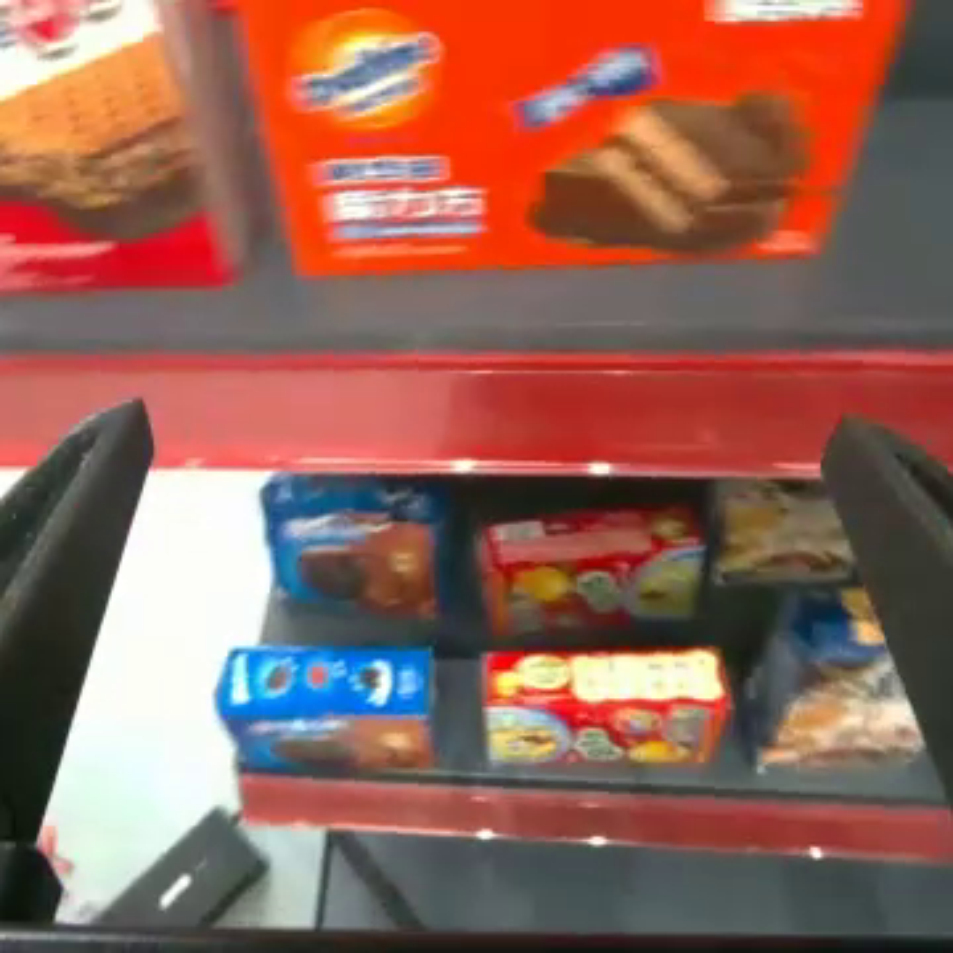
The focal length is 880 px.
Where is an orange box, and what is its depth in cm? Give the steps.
Position in the image: (565, 133)
Edge pixels: (266, 138), (859, 138)
Apparent span = 859 - 266 = 593 px
Real span ~ 16.7 cm
Depth = focal length * real span / apparent span = 880 * 16.7 / 593 = 24.8 cm
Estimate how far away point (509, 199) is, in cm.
26.2
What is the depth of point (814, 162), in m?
0.250
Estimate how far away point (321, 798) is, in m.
0.594
